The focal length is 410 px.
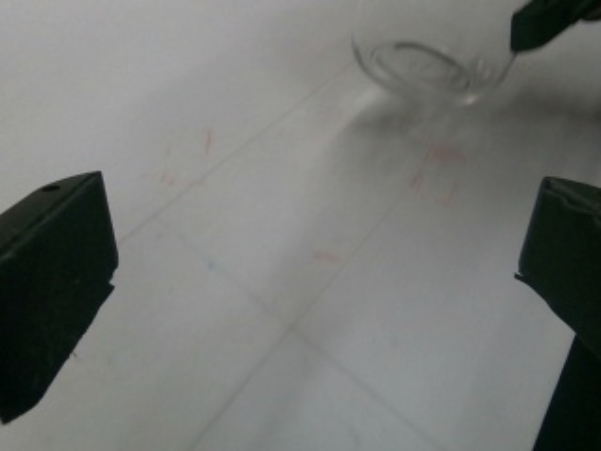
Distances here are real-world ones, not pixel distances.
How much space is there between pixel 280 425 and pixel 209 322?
0.054m

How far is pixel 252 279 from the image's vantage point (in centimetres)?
19.9

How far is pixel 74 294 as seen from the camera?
0.072 metres

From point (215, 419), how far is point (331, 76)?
9.30 inches

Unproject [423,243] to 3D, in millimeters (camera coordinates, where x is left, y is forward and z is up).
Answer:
(-67, 223, -10)

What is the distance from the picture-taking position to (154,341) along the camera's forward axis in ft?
0.579

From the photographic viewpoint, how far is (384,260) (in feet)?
0.701

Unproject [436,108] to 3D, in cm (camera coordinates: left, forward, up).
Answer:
(-9.6, 29.0, 8.3)

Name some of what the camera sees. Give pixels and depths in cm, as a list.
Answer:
- bowl (421,57): 32.4 cm

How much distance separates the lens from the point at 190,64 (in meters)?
0.289

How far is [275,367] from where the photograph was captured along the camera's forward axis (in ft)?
0.579

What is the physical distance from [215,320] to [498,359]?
0.132 m

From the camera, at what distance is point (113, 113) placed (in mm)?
252

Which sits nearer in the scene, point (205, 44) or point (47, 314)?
point (47, 314)

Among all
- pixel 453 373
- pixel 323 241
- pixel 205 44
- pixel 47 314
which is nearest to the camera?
pixel 47 314

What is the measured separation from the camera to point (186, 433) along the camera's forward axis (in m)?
0.159

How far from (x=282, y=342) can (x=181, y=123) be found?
0.152 m

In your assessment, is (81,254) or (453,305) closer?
(81,254)
